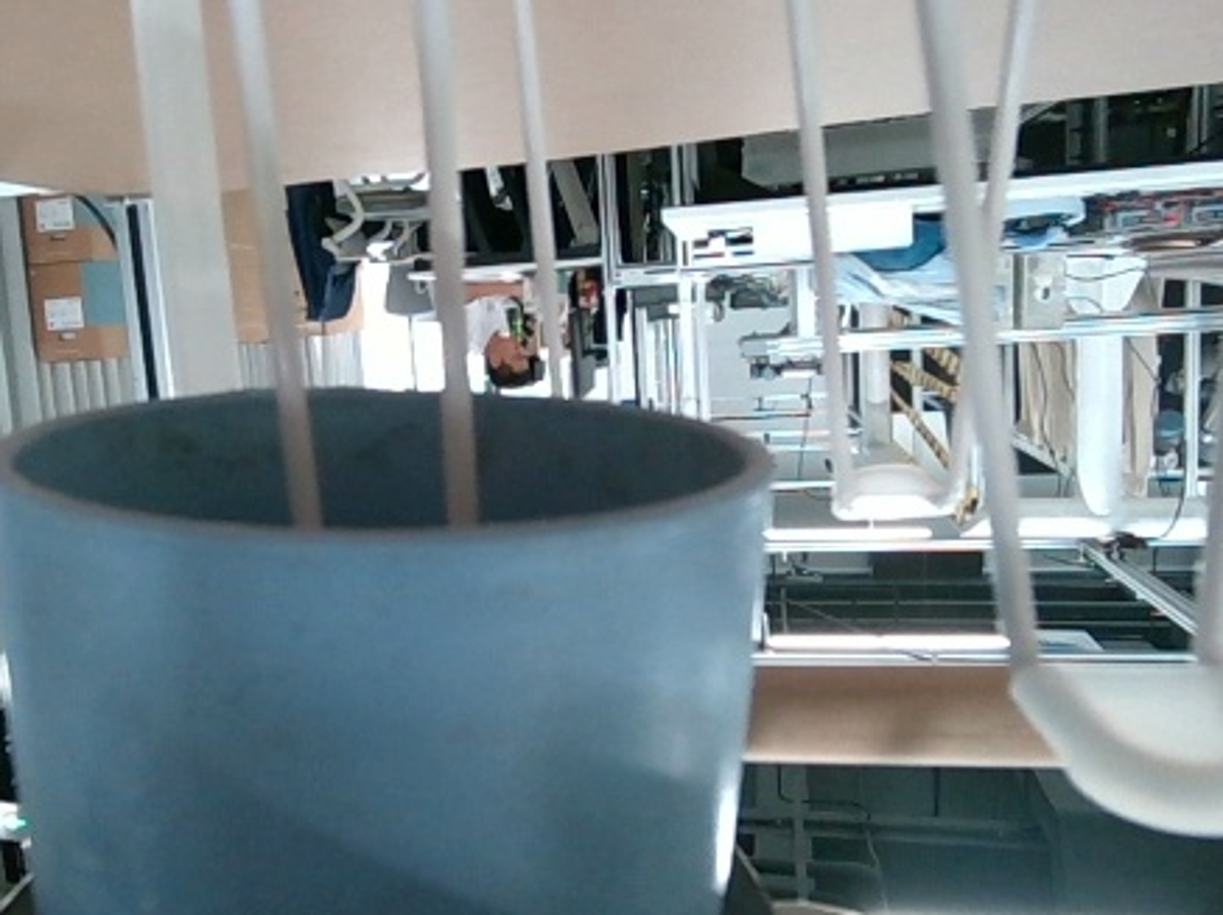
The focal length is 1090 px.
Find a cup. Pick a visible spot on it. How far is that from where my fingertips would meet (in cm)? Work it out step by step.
Where the fingertips would meet: at (408, 864), depth ≈ 16.4 cm
Cup: at (384, 779), depth ≈ 8.1 cm
Ahead = object depth − fingertip depth = 8.1 − 16.4 = -8.3 cm
Right of the fingertips ≈ 0.4 cm
Down from the fingertips ≈ -3.8 cm
Straight-line distance = √(ahead² + right² + down²) = √((-8.3)² + 0.4² + (-3.8)²) = 9.1 cm
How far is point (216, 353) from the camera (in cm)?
16.5
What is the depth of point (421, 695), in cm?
8.0
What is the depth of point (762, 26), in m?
0.468
